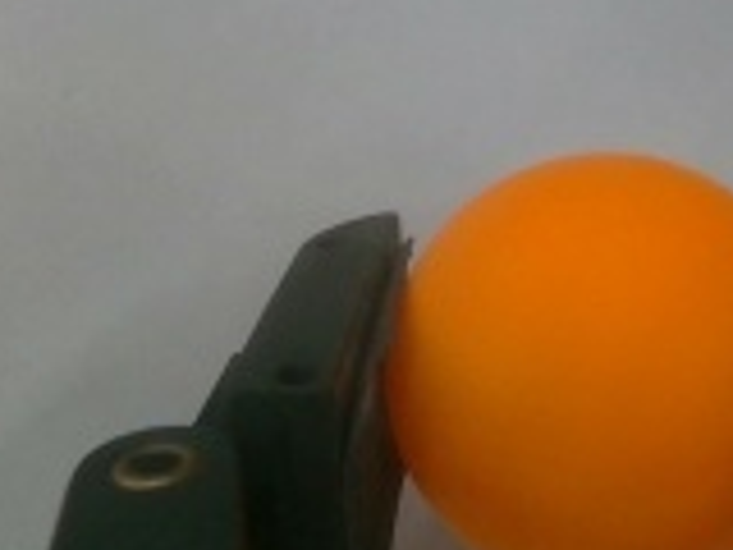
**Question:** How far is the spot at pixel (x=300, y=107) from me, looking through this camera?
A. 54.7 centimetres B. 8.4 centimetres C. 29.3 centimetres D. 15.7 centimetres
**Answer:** D.

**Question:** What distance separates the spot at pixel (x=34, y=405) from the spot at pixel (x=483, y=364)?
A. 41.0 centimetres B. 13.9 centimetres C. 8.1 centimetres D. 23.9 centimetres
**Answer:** C.

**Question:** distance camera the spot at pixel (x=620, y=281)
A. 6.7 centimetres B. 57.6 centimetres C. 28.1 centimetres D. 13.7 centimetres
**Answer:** A.

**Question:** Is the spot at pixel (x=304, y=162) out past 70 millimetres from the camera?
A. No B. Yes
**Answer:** B.

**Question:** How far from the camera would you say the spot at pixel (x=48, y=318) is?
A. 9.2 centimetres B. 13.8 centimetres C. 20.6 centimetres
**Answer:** B.

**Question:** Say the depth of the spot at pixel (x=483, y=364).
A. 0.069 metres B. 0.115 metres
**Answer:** A.

